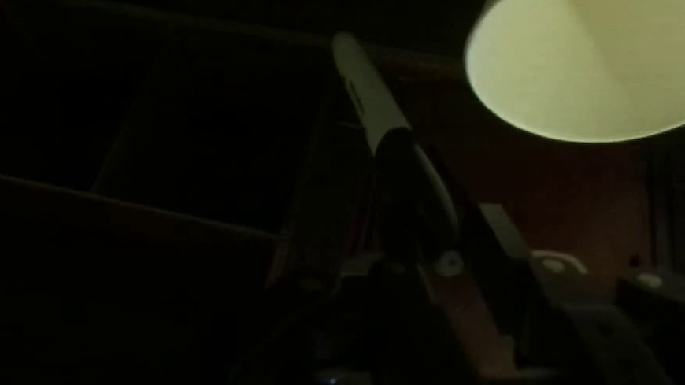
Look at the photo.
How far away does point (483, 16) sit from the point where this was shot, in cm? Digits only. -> 18.2
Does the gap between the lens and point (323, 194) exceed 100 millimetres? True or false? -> true
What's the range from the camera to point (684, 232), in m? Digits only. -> 0.322
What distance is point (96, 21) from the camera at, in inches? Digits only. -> 15.7
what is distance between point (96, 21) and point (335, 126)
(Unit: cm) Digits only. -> 18.9
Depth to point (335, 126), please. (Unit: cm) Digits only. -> 35.8
